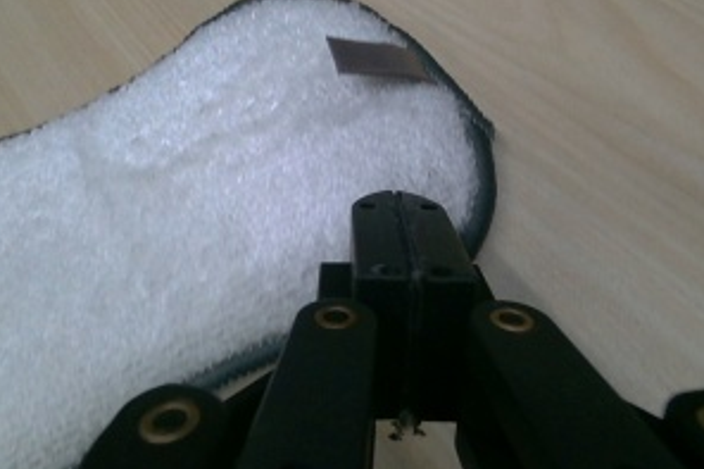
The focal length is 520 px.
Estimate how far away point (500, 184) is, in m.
0.131
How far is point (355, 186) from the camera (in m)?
0.121
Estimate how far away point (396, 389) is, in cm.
7.6
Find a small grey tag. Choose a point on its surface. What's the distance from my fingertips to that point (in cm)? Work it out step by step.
Where the fingertips would meet: pixel (382, 225), depth ~ 11.2 cm
Small grey tag: pixel (376, 58), depth ~ 14.6 cm
Forward = object depth - fingertip depth = 14.6 - 11.2 = 3.4 cm
Right of the fingertips ~ 0.1 cm
Down from the fingertips ~ -4.5 cm
Distance = sqrt(forward**2 + right**2 + down**2) = sqrt(3.4**2 + 0.1**2 + (-4.5)**2) = 5.6 cm
